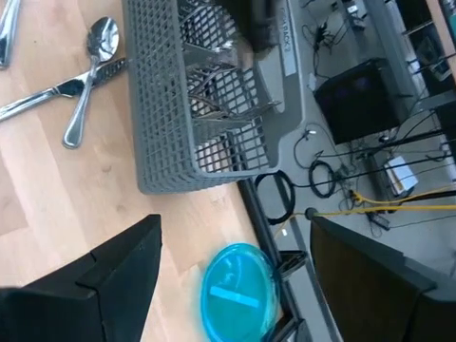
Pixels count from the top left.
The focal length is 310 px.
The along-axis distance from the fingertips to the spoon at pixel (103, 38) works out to 13 inches.
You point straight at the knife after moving 7 inches left and 1 inch up.
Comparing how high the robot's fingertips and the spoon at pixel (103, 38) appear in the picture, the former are lower.
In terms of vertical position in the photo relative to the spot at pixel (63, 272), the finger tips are further up.
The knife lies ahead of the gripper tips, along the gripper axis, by 11 inches.
